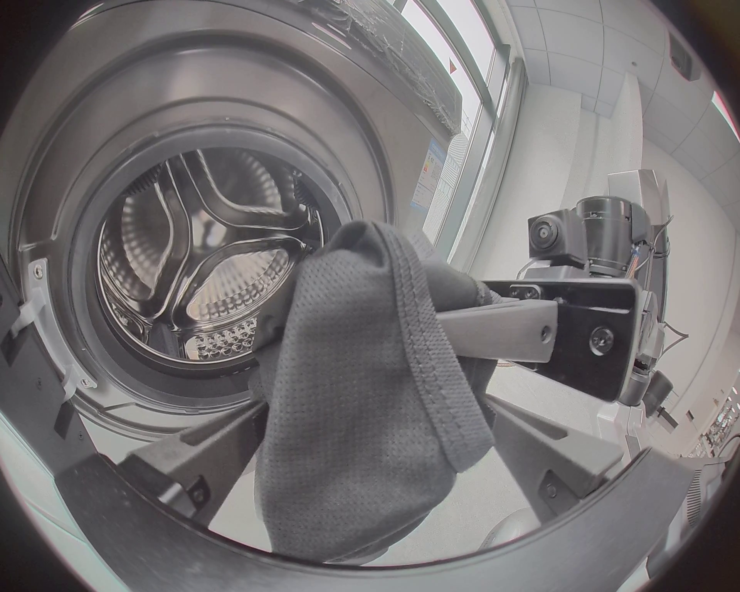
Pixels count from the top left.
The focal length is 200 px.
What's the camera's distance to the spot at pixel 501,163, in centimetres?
That's 151.5 centimetres.
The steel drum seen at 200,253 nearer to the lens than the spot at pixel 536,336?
Nope
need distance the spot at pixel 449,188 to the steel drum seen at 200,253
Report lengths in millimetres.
About 1807 millimetres.
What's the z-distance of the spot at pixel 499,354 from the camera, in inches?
The spot at pixel 499,354 sits about 2.7 inches away.
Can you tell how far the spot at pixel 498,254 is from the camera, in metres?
It's 1.890 metres away.
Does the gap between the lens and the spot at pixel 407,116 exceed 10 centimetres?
Yep
